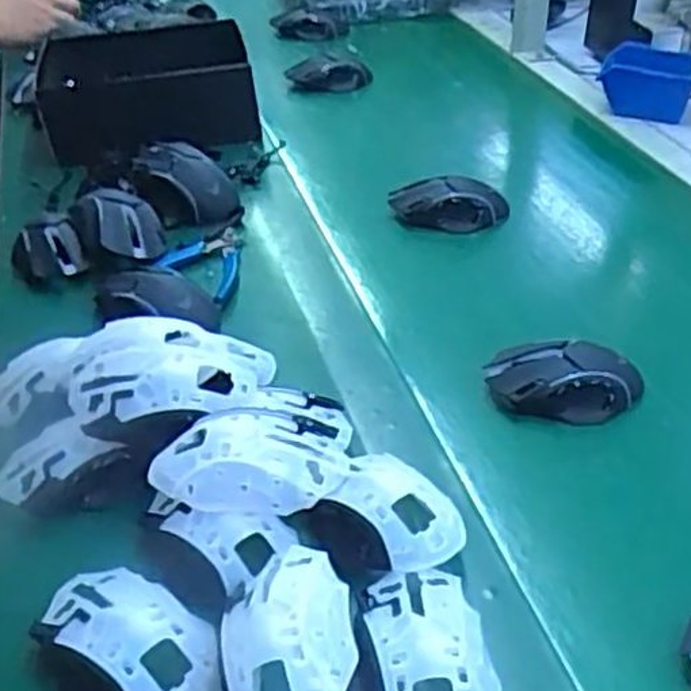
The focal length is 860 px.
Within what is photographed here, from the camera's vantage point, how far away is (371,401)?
24.76 inches

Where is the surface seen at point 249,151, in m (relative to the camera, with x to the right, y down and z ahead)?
(-0.106, -0.218, 0.999)

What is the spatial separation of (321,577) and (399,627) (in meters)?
0.051

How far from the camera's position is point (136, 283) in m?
0.744

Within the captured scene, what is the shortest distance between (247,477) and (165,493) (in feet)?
0.177

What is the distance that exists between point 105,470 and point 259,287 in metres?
0.255

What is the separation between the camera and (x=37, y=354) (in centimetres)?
67.1

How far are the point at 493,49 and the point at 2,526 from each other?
1.041m

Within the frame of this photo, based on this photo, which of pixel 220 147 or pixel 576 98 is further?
pixel 576 98

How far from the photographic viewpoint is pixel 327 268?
2.659ft

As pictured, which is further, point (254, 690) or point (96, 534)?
point (96, 534)

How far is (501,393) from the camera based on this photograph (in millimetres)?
621

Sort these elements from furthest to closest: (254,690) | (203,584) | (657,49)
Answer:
(657,49), (203,584), (254,690)

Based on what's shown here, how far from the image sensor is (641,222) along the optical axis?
919mm

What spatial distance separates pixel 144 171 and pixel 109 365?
360mm

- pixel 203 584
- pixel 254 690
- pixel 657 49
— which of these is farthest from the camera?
pixel 657 49

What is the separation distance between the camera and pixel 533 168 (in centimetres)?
101.7

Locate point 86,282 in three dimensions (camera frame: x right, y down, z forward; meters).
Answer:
(-0.226, -0.054, 0.788)

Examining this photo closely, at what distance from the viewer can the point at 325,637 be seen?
426 mm

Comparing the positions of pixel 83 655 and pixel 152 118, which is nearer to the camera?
pixel 83 655

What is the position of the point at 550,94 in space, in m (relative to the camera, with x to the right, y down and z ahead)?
(0.274, -0.335, 1.148)

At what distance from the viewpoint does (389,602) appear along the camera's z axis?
462mm

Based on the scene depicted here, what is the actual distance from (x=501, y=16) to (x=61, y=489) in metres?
1.130
